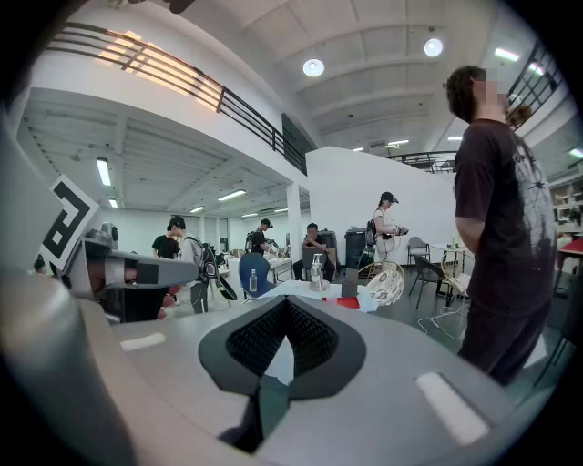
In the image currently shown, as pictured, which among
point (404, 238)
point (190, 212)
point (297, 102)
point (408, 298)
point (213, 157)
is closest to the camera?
point (408, 298)

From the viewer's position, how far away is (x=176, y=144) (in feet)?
5.404

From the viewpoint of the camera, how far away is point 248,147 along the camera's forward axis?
6.661ft

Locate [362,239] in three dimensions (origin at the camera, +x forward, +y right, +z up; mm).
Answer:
(2605, 1469, -202)

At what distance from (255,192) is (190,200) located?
2.500 meters

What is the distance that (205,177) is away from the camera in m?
2.867

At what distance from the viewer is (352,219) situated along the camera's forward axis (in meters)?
3.298

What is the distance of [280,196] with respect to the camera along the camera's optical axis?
5.082 metres

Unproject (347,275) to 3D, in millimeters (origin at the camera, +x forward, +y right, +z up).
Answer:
(784, 353, -278)

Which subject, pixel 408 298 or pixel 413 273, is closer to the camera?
pixel 408 298

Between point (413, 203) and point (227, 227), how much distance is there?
6.547 meters

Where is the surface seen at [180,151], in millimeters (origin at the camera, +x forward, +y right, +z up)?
(1865, -1921, 1387)

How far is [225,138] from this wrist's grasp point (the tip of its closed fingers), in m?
2.243

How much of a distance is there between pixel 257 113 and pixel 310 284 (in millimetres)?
3278

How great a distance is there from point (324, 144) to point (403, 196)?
506.7 cm

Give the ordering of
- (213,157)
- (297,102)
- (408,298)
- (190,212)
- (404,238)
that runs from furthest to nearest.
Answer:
(190,212) > (297,102) > (404,238) > (213,157) > (408,298)

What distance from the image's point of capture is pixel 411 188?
2.592m

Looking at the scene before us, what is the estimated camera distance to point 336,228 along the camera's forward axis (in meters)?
3.486

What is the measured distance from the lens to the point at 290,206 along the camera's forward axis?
3349 mm

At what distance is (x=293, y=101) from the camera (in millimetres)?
3620

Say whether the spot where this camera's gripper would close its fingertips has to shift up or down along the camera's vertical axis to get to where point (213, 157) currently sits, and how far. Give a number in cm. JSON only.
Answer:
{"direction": "up", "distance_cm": 145.1}

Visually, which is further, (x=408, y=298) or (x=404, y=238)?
(x=404, y=238)

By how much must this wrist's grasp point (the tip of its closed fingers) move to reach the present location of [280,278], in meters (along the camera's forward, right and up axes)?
(2.714, -0.195, -0.968)

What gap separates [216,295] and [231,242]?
3231 mm

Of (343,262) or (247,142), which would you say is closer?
(247,142)

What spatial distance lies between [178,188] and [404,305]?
5829mm

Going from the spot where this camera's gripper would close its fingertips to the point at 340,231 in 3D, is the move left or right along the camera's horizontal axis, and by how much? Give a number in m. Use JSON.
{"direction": "right", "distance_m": 1.311}
